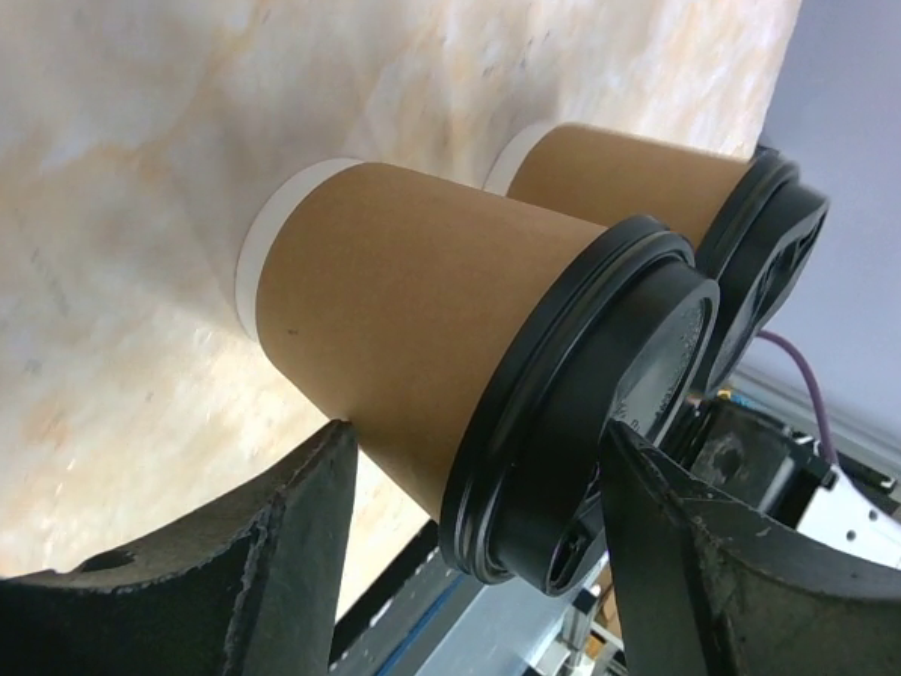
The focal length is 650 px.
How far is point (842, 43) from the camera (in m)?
0.528
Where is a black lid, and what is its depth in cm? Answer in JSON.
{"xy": [604, 352], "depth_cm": 12.2}
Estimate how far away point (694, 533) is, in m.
0.083
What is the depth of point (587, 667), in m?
1.053
